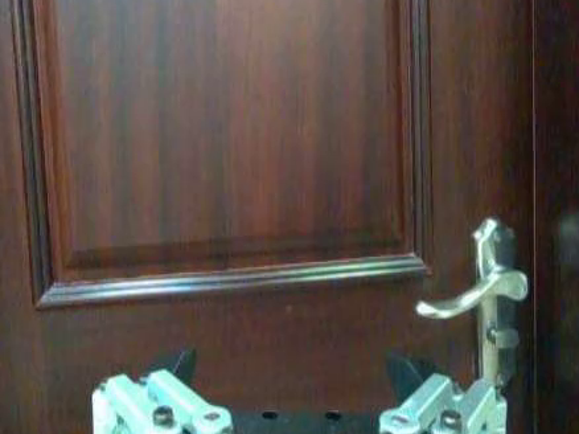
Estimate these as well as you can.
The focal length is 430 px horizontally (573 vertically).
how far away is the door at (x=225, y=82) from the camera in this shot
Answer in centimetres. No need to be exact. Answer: 46cm
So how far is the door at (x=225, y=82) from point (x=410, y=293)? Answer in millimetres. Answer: 267mm
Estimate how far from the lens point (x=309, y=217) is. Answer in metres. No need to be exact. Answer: 0.48m
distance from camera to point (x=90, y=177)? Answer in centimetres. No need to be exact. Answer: 46cm
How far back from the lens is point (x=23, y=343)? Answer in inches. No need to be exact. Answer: 18in
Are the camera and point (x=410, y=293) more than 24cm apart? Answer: yes
